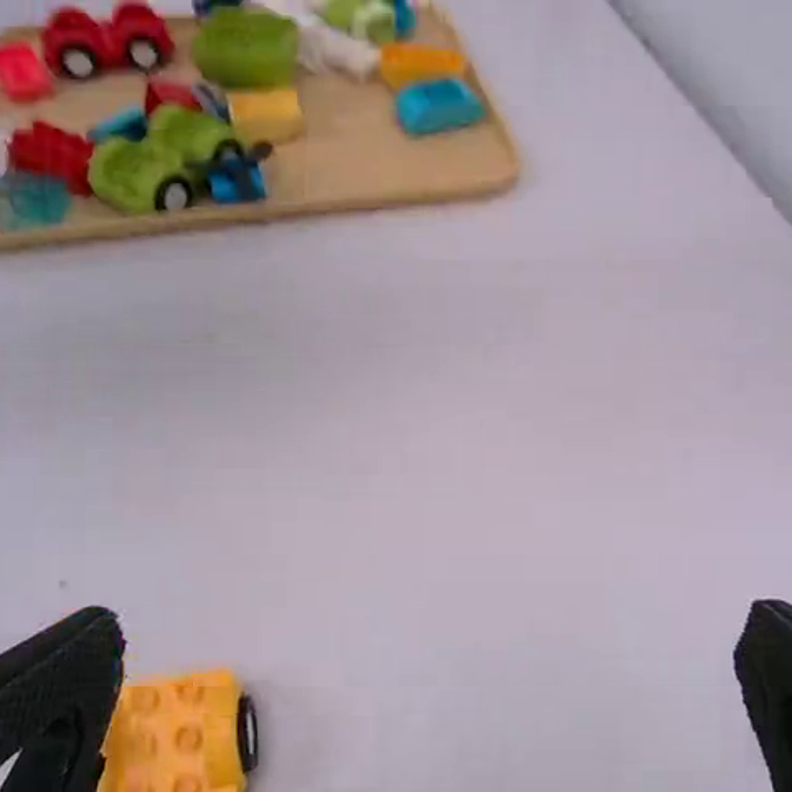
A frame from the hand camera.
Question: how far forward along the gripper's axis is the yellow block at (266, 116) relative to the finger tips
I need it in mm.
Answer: 423 mm

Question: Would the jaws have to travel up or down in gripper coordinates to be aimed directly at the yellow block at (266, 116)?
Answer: up

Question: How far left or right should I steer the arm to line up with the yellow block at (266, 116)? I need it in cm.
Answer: 11.8 cm left

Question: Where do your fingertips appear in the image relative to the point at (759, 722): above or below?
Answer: above

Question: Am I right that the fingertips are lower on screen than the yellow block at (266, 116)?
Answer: yes

